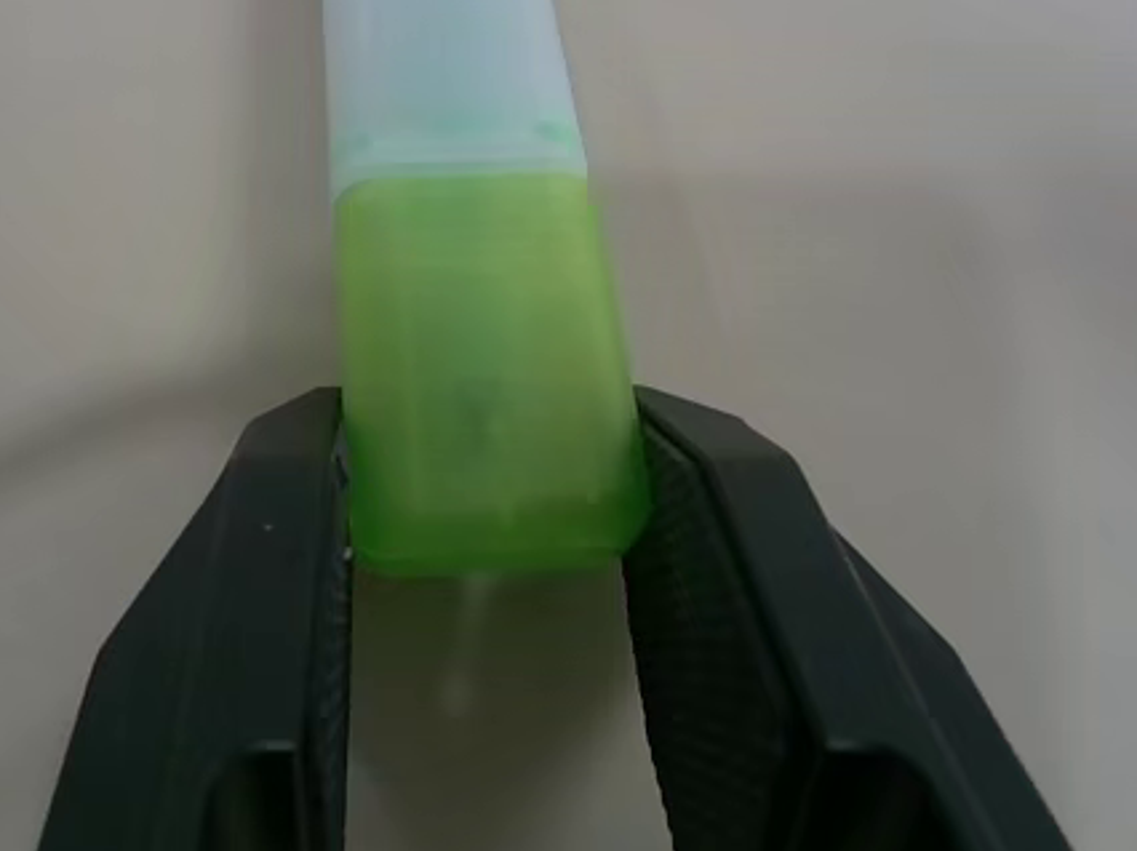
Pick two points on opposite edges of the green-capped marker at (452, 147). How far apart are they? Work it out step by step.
Actual size ≈ 2.4 cm
Edge pixels: (332, 154), (577, 140)
Size in the image = √((577 − 332)² + (154 − 140)²) = 245 px
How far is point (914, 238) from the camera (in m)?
0.12
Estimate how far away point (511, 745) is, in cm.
8.6
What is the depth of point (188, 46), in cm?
11.7
